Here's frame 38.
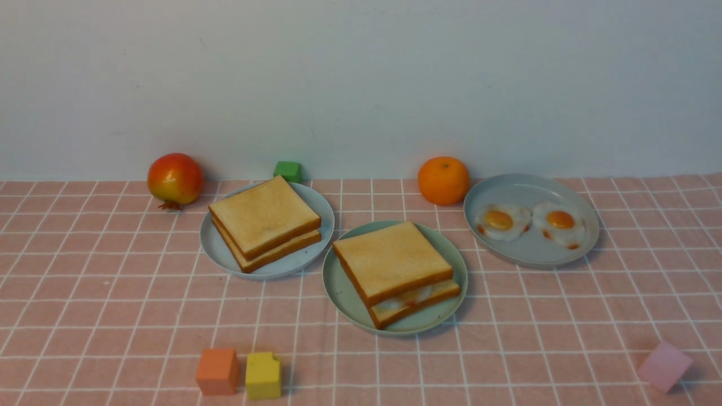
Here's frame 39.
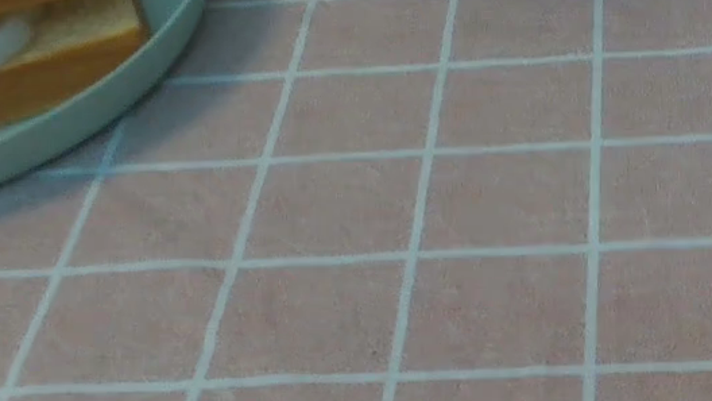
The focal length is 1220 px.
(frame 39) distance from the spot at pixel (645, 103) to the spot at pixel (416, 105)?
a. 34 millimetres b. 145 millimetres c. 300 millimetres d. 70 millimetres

d. 70 millimetres

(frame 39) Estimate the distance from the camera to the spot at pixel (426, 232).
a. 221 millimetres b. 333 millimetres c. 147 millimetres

b. 333 millimetres

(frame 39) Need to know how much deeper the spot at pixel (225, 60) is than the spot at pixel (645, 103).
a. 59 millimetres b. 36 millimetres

a. 59 millimetres

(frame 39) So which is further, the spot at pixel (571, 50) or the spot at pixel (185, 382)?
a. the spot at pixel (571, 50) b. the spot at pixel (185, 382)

a. the spot at pixel (571, 50)

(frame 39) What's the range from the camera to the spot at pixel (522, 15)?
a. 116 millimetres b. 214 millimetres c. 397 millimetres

c. 397 millimetres

